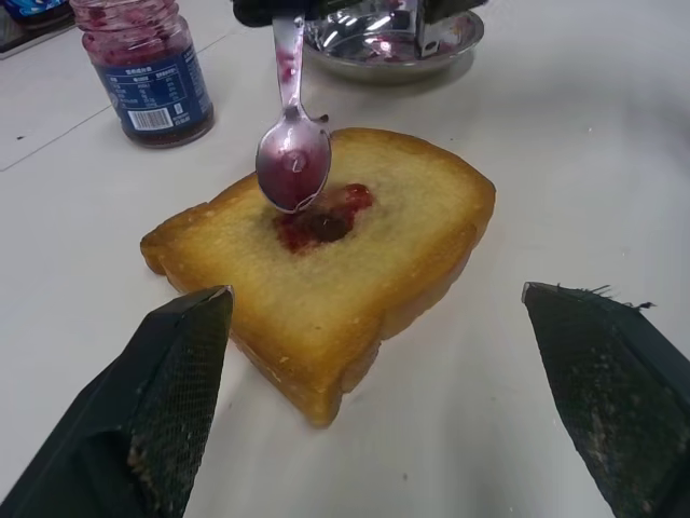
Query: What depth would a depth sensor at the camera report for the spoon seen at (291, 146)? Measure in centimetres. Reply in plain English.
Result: The spoon seen at (291, 146) has a depth from the camera of 16.0 cm.
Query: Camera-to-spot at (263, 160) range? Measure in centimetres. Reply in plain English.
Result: In this image, the depth of the spot at (263, 160) is roughly 16.4 cm.
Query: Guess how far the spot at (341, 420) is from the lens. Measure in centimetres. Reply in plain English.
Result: The estimated depth of the spot at (341, 420) from the camera is 14.6 cm.
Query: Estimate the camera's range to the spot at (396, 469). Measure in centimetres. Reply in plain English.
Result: The camera is separated from the spot at (396, 469) by 13.4 cm.
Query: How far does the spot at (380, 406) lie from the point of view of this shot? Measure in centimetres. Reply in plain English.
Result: The spot at (380, 406) appears at a camera distance of 14.9 cm.
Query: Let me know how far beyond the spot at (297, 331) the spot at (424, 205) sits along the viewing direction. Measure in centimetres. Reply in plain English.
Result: Relative to the spot at (297, 331), the spot at (424, 205) is further back by 3.9 cm.
